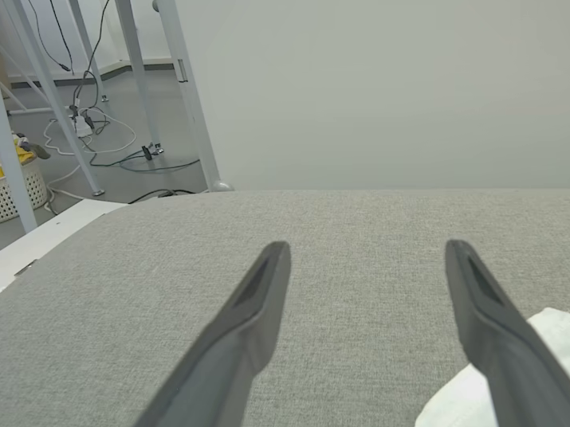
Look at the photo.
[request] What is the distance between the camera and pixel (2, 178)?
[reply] 49.6in.
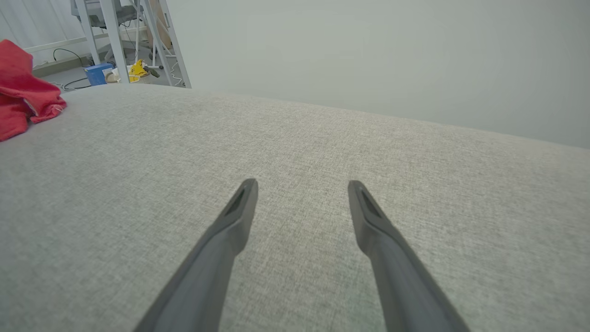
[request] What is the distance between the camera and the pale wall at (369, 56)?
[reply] 17.2in.
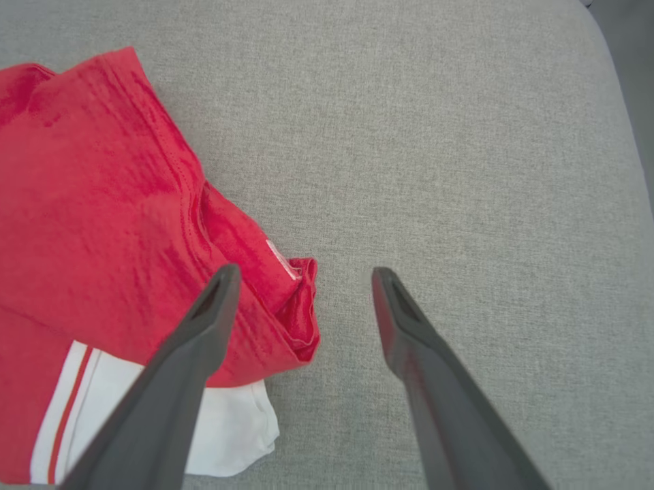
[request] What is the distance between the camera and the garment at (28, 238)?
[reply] 6.5in.
